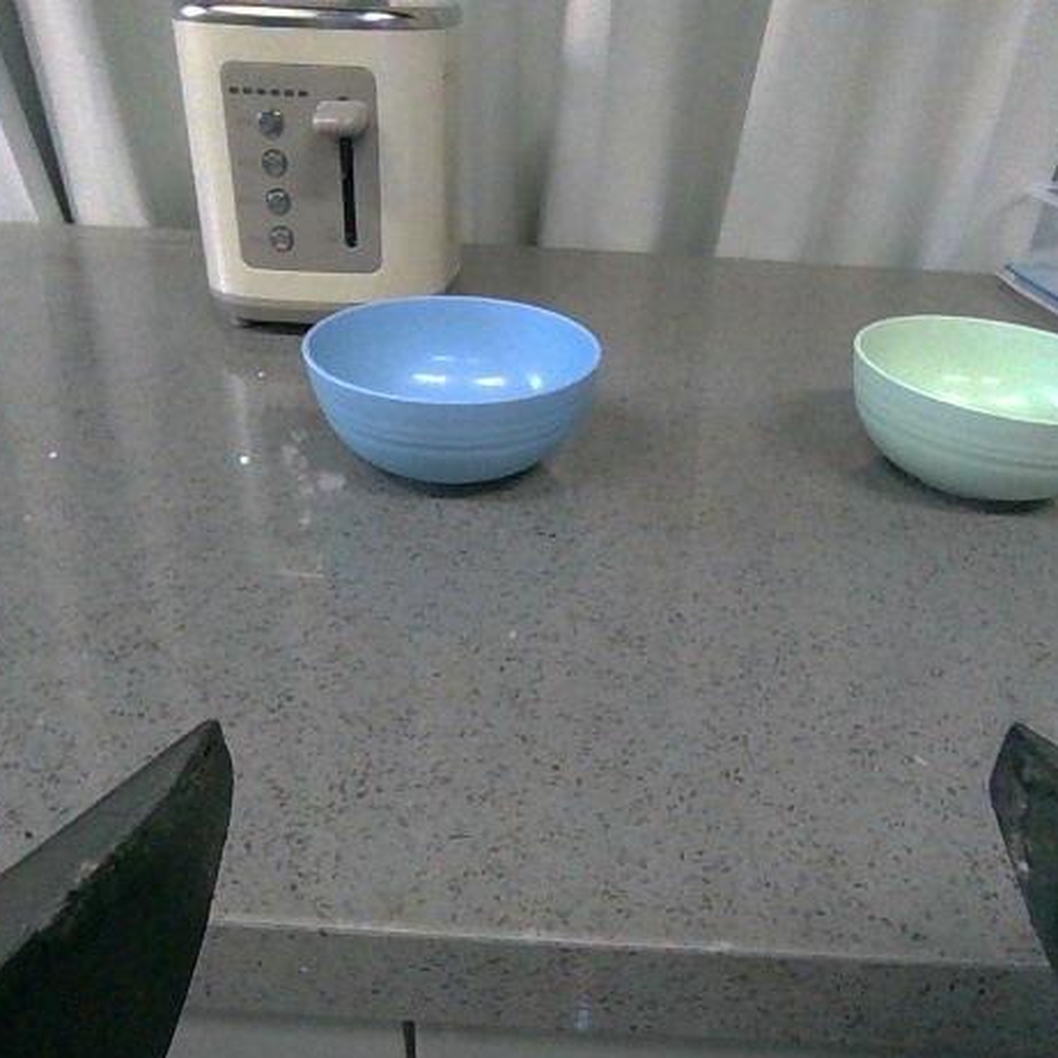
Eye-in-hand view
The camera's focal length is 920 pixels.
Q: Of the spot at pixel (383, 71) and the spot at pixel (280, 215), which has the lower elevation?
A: the spot at pixel (280, 215)
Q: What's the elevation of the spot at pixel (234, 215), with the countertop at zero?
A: 7.8 cm
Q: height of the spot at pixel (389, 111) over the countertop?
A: 13.5 cm
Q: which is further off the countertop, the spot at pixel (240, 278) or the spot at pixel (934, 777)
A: the spot at pixel (240, 278)
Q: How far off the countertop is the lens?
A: 19.5 cm
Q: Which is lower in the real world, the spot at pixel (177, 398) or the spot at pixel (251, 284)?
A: the spot at pixel (177, 398)
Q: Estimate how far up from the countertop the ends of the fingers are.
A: 12.3 cm
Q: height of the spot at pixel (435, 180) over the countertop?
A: 9.7 cm
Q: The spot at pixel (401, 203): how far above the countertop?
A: 8.7 cm
